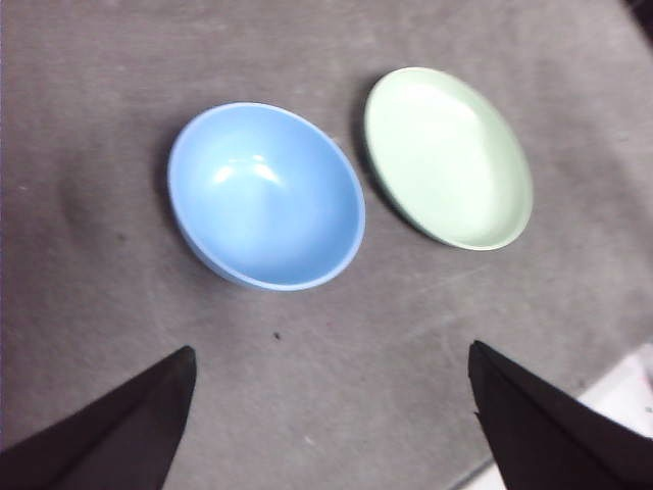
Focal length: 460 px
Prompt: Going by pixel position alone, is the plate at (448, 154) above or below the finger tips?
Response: above

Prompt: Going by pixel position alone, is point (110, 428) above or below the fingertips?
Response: below

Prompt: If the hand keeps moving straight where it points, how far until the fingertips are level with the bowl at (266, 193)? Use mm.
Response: approximately 249 mm

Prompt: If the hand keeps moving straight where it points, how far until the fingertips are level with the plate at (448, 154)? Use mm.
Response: approximately 388 mm

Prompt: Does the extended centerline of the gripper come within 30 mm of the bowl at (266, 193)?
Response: no

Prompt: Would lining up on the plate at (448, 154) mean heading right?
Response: yes

